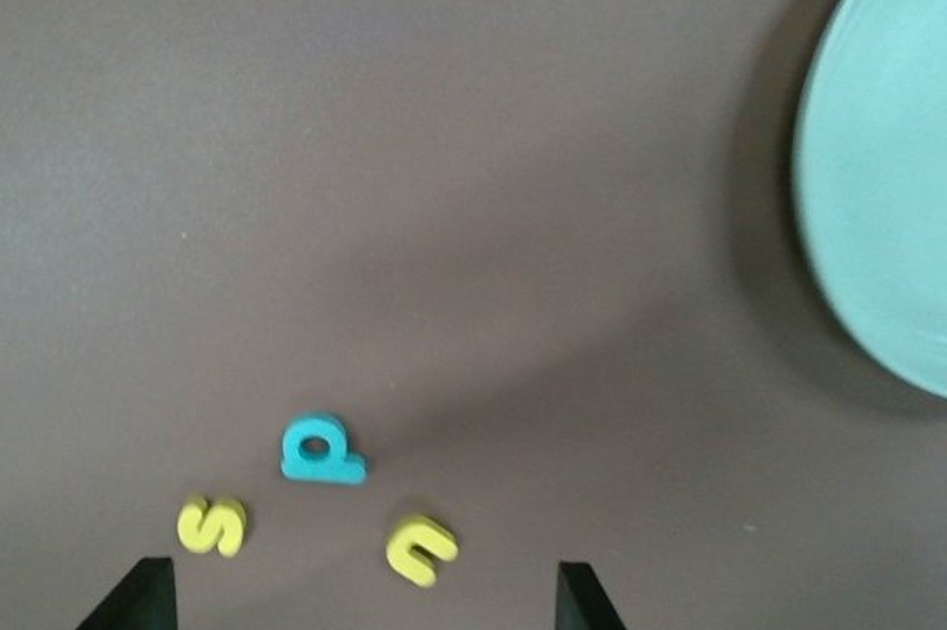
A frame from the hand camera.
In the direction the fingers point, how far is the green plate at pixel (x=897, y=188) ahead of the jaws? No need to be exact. 3in in the pointing direction.
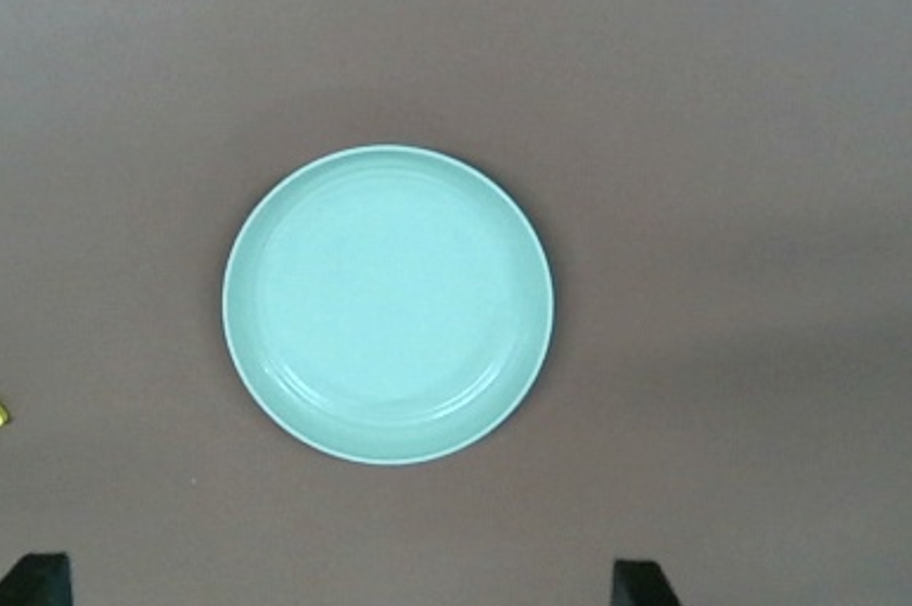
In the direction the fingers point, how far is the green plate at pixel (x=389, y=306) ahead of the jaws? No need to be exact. 16in in the pointing direction.
